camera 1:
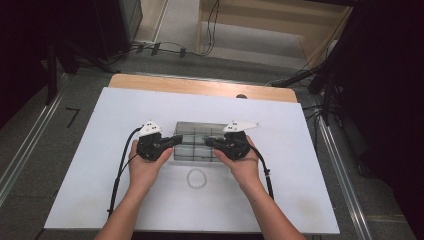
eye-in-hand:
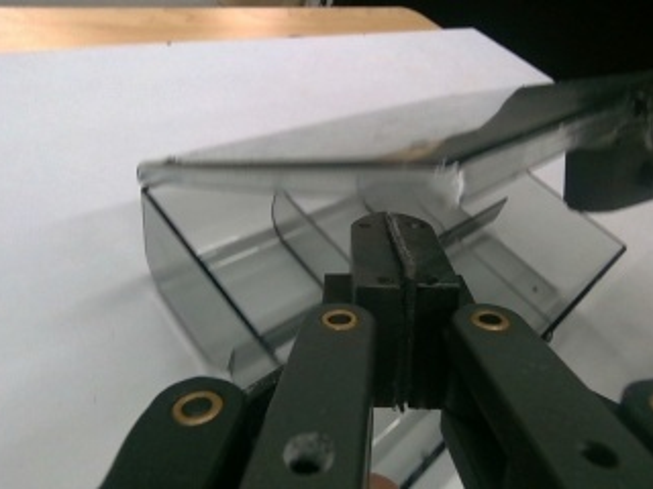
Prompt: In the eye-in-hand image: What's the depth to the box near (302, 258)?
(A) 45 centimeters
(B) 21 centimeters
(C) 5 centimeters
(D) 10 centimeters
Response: (B)

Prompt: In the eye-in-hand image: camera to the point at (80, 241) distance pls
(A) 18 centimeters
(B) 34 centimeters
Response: (A)

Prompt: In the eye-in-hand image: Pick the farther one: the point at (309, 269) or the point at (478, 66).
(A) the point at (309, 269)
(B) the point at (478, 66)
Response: (B)

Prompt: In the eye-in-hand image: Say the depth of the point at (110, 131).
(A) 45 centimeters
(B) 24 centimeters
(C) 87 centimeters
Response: (B)

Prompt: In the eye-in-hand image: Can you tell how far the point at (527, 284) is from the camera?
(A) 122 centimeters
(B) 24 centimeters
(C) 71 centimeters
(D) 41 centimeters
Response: (B)

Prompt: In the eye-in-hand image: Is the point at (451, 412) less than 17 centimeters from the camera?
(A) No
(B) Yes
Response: (B)

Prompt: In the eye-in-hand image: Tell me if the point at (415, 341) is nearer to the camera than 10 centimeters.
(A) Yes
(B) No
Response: (A)

